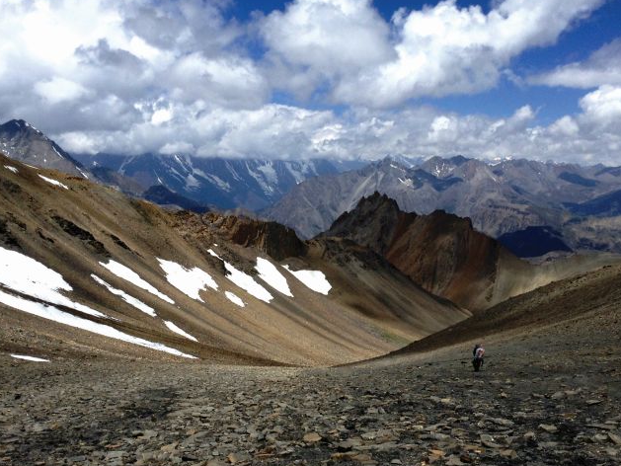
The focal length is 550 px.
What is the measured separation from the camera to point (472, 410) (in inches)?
599

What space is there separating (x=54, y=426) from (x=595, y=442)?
46.2 ft

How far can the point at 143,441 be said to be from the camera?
14.0 meters

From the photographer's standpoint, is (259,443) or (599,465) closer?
(599,465)

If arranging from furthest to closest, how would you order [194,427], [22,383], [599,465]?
[22,383]
[194,427]
[599,465]

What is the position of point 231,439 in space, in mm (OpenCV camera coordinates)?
(-1980, 5201, 13643)

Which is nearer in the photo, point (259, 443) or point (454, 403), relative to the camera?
point (259, 443)

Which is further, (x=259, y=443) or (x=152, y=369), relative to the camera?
(x=152, y=369)

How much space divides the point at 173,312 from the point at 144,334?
17.3 m

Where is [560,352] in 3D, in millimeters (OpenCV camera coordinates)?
(11790, 5670, 25311)

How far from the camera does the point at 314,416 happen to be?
1585 cm

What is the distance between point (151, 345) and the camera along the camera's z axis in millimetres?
47420

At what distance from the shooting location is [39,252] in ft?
208

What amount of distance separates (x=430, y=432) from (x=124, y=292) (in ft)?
194

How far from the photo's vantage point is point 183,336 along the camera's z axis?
6151 centimetres

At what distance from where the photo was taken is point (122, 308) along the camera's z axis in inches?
2409

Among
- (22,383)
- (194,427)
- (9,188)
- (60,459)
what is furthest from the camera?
(9,188)

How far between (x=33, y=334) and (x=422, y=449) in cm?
3063

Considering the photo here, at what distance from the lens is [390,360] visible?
4357 cm

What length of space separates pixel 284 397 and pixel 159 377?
360 inches

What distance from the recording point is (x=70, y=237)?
75028 millimetres

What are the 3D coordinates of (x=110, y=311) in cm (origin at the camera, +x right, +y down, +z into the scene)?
(-2081, 821, 5732)

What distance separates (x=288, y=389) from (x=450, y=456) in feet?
38.4
